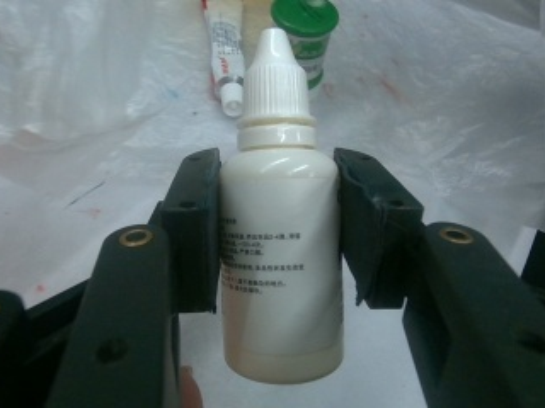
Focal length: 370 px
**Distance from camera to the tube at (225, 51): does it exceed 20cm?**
Yep.

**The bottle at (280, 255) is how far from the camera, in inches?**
I'd say 3.2in.

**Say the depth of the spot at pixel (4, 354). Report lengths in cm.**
It's 5.1cm away.

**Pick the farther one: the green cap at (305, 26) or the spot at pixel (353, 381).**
Farther: the green cap at (305, 26)

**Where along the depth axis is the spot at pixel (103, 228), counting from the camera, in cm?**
About 18.3cm.

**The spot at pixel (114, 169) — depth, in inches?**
7.9in.

